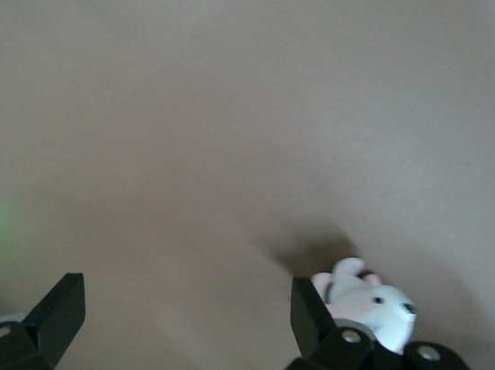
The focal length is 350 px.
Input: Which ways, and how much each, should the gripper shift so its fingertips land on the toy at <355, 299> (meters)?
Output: right by 0.227, down by 0.169 and forward by 0.344
